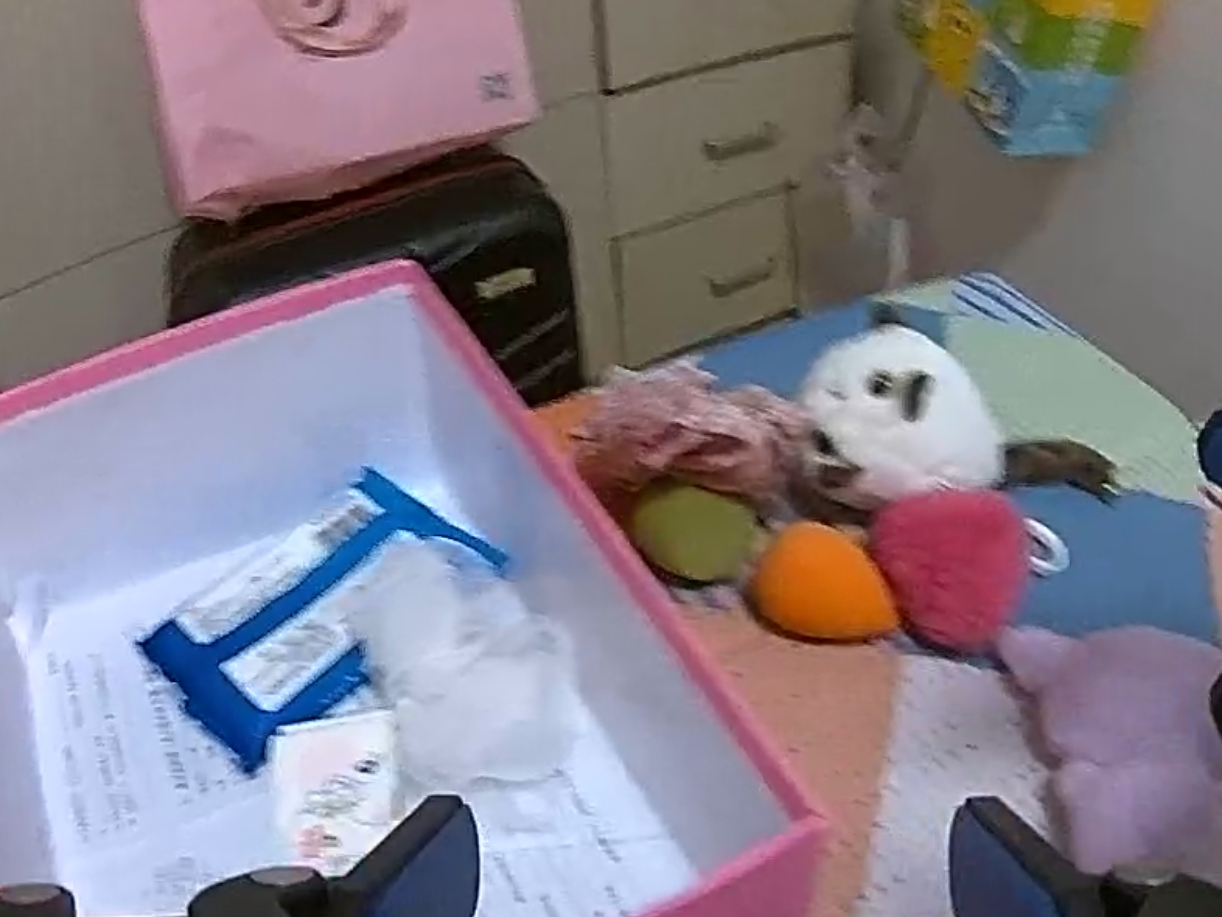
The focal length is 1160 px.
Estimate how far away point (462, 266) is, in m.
0.947
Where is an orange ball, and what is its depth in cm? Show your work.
Pixel: (823, 594)
Edge pixels: (750, 582), (883, 582)
Apparent span = 883 − 750 = 133 px
Physical span ≈ 4.8 cm
Depth = focal length × physical span / apparent span = 1160 × 4.8 / 133 = 41.9 cm
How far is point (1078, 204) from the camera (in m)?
1.095
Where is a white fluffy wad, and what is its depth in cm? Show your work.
Pixel: (481, 672)
Edge pixels: (429, 543), (507, 784)
Apparent span = √((507 − 429)² + (784 − 543)²) = 253 px
Physical span ≈ 8.4 cm
Depth = focal length × physical span / apparent span = 1160 × 8.4 / 253 = 38.5 cm
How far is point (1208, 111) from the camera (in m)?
0.887
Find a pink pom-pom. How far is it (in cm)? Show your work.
Pixel: (947, 563)
Edge pixels: (949, 491), (949, 655)
Apparent span = 655 − 491 = 164 px
Physical span ≈ 6.0 cm
Depth = focal length × physical span / apparent span = 1160 × 6.0 / 164 = 42.4 cm
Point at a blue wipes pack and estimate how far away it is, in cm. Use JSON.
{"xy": [294, 625], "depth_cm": 41.0}
